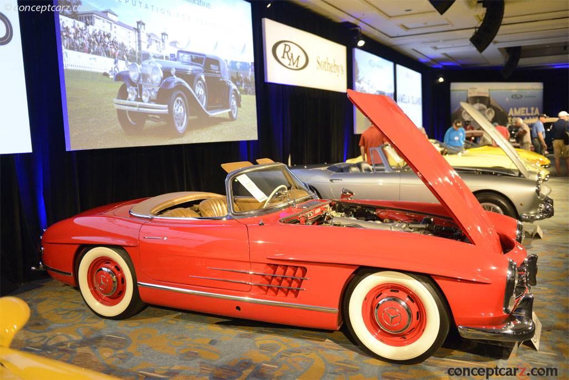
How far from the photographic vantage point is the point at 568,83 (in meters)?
19.3

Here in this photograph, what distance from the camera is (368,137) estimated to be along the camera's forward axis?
7.73 metres

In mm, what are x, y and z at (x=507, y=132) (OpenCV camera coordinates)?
(5275, -1366, 10258)

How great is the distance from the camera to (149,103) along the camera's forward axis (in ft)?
17.9

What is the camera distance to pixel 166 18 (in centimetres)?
557

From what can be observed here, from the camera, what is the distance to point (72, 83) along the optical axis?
14.9ft

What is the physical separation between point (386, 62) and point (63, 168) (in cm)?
1093

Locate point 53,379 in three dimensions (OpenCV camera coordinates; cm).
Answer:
(-64, 52, 119)

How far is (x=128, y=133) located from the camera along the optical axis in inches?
205

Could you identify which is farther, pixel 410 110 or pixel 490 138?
pixel 410 110

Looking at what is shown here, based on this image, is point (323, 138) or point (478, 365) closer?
point (478, 365)

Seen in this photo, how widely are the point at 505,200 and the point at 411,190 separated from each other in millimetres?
1129

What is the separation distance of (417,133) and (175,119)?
370cm

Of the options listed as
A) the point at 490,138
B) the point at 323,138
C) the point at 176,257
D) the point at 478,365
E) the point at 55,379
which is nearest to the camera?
the point at 55,379

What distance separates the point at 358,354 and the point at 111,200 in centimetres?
394

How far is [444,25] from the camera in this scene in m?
11.1

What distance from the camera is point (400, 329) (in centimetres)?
250

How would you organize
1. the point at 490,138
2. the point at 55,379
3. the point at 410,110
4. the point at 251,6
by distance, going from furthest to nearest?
the point at 410,110 → the point at 251,6 → the point at 490,138 → the point at 55,379

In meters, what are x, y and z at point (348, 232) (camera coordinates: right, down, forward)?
(0.39, 0.26, 2.62)

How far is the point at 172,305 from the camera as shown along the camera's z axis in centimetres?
305

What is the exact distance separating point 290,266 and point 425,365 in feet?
3.15

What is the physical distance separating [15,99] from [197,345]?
294cm
